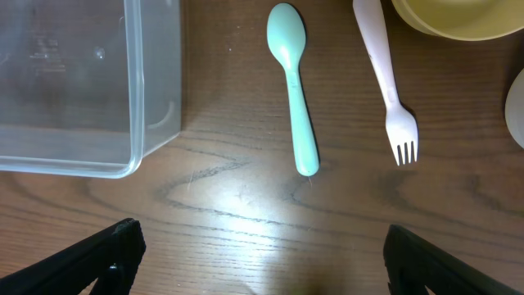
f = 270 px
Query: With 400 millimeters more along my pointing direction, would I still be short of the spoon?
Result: No
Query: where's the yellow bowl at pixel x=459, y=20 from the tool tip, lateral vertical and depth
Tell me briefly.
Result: Roughly 164 millimeters right, 76 millimeters up and 171 millimeters forward.
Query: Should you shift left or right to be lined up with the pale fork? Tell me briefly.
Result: Right!
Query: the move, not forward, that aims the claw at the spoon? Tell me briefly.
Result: 23 millimeters right and 66 millimeters up.
